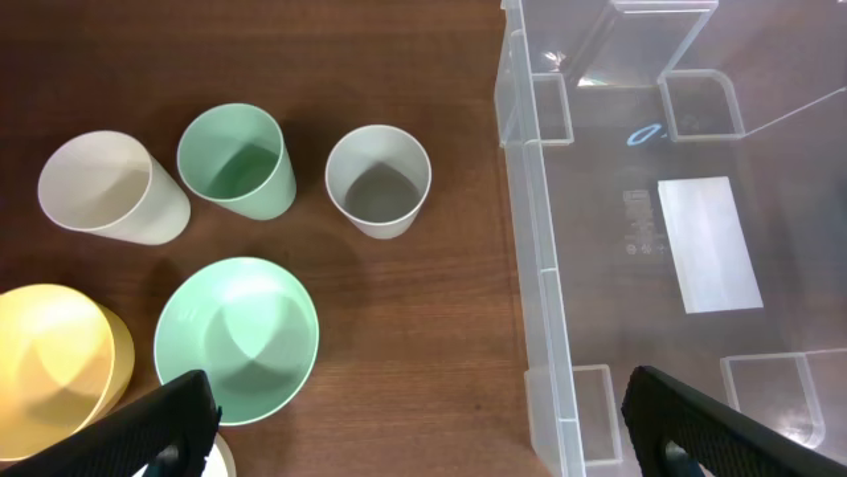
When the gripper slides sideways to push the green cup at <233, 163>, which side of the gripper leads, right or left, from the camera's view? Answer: Left.
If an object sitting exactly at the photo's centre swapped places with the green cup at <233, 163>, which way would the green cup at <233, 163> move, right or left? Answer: Right.
